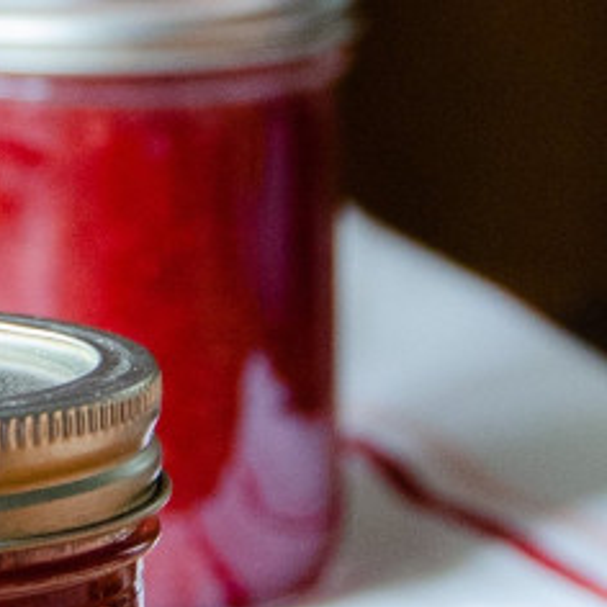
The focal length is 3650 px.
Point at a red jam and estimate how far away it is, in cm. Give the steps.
Location: (165, 281)
Edges: (42, 81), (325, 554)
Apparent size = √((325 - 42)² + (554 - 81)²) = 551 px
Real size ≈ 9.0 cm
Depth = focal length · real size / apparent size = 3650 · 9.0 / 551 = 59.6 cm
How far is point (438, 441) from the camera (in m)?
0.687
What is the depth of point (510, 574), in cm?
61.8
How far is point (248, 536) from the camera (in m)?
0.605
